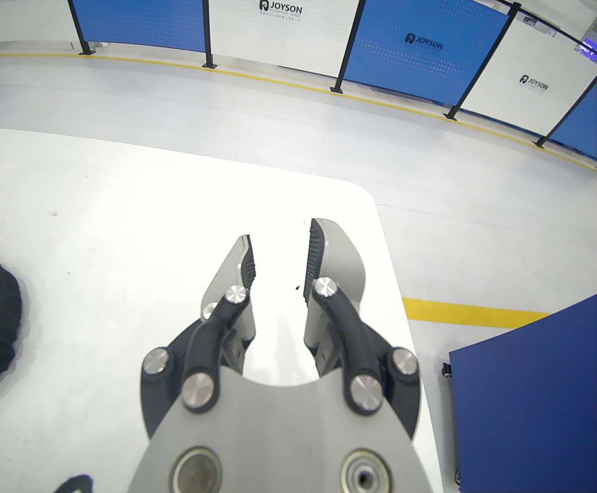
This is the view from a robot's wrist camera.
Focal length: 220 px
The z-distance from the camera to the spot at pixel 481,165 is 199.3 centimeters.
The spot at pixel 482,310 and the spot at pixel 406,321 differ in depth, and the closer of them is the spot at pixel 406,321.
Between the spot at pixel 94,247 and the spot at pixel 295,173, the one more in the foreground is the spot at pixel 94,247.
